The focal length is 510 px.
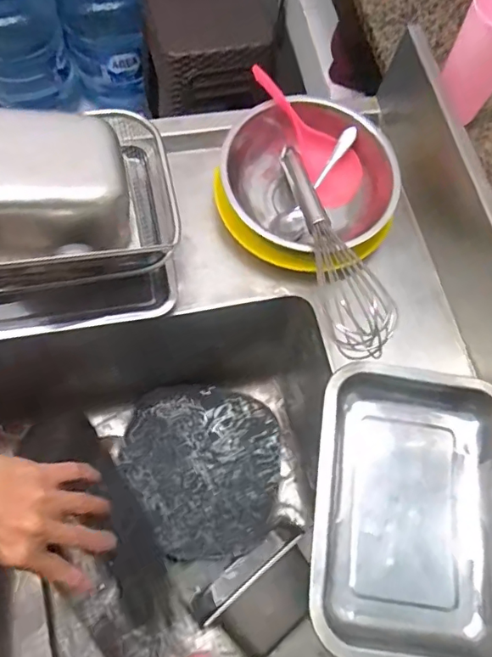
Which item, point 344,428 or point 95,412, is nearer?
point 344,428

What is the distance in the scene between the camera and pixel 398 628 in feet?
1.524

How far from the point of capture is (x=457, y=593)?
1.579ft

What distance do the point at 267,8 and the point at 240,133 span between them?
94.3 cm

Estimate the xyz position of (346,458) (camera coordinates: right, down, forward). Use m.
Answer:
(0.104, 0.134, 0.524)

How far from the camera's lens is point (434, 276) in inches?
24.56

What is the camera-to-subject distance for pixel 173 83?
3.998 ft

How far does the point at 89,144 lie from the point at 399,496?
18.46 inches

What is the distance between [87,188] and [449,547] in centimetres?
49.7

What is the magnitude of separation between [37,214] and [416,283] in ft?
1.420

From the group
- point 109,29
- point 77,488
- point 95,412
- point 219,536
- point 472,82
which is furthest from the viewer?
point 109,29

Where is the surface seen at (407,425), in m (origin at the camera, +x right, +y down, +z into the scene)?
(0.172, 0.104, 0.541)

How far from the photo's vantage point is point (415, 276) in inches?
24.60

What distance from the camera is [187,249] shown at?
601mm

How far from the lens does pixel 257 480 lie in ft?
2.506

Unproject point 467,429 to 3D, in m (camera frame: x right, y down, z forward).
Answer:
(0.233, 0.107, 0.533)

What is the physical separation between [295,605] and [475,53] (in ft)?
2.344

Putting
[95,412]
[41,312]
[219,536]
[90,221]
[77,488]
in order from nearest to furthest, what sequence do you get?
[77,488], [90,221], [41,312], [219,536], [95,412]

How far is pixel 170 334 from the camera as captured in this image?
795 mm

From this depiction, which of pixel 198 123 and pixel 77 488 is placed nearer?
pixel 77 488

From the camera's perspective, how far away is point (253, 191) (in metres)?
0.632

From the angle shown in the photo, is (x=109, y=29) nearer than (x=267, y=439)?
No

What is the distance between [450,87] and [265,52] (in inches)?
27.12
